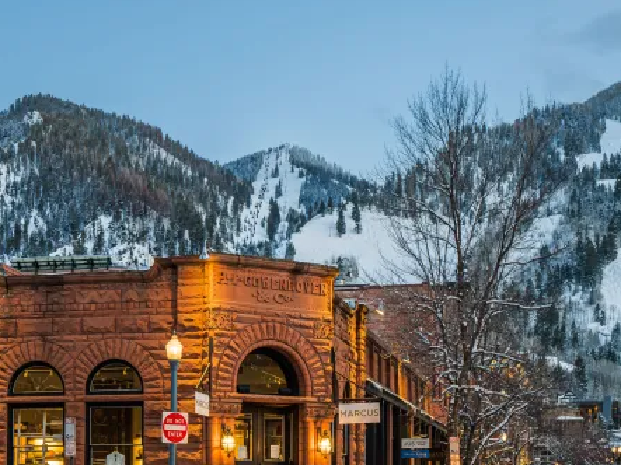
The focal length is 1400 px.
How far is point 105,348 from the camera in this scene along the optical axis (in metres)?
36.4

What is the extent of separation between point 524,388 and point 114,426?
17779 millimetres

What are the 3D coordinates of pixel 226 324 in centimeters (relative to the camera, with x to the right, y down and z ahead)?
(-217, 237, 3601)

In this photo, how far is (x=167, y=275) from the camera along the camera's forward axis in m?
36.3

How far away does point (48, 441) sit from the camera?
36.8 meters

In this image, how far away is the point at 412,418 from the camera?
58.0 m

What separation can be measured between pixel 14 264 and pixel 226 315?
451 inches

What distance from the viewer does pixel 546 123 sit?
145ft

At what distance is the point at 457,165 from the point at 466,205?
4.42 ft

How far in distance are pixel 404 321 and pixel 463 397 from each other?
1989cm

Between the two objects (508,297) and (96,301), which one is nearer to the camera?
(96,301)

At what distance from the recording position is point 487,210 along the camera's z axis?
134 feet

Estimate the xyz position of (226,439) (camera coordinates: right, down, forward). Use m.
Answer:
(-2.14, 5.26, 35.51)

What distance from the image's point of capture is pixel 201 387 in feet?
116

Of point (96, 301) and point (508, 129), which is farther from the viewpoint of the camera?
point (508, 129)

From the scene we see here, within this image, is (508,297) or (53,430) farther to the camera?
(508,297)

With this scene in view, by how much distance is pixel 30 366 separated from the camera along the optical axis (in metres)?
37.1

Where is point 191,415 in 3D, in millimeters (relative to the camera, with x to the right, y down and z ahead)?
(-3013, 4627, 35311)

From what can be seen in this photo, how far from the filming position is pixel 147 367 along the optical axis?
36.1 meters

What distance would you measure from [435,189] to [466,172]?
102cm

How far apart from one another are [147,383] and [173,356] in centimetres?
728
